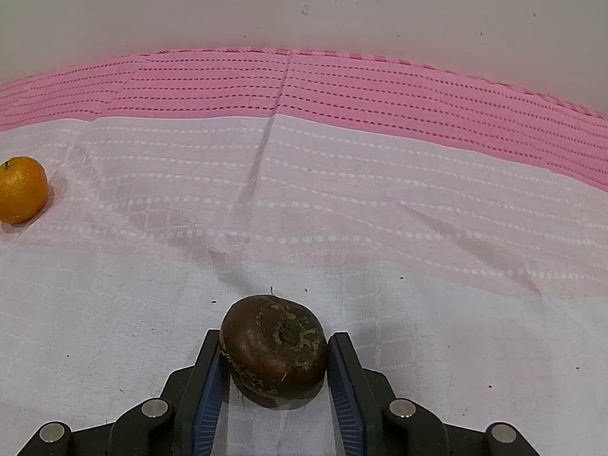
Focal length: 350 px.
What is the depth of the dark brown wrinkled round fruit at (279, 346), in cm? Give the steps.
Physical size ≈ 3.2 cm
Opposite edges: (220, 346), (326, 346)
Size in the image = 326 - 220 = 106 px
Distance = focal length * physical size / size in the image = 350 * 3.2 / 106 = 10.6 cm
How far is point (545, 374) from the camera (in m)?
0.112
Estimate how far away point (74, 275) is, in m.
0.143
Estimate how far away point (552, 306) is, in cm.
13.4
